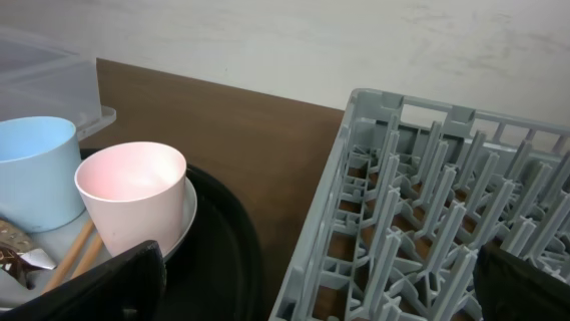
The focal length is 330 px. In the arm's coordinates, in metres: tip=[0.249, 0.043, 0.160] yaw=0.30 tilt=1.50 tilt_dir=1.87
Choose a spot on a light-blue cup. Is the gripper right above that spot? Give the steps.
Light-blue cup: at (41, 201)
Going straight down, the gripper lands: below the picture
Offset right in the picture ≈ -0.219 m
Offset up in the picture ≈ 0.142 m
Picture right, in the arm's axes = (cos(yaw), sin(yaw)) = (cos(0.30), sin(0.30)) = (0.955, 0.296)
Picture up, in the arm's axes = (-sin(yaw), cos(yaw)) = (-0.296, 0.955)
Move = offset right · picture right + offset up · picture up = -0.219 · (0.955, 0.296) + 0.142 · (-0.296, 0.955) = (-0.251, 0.071) m
Goal = tip + move = (0.249, 0.043) + (-0.251, 0.071) = (-0.002, 0.114) m
Distance to move = √((-0.251)² + 0.071²) = 0.261 m
Lined up (within 0.02 m)? 0.261 ≥ 0.02, so no
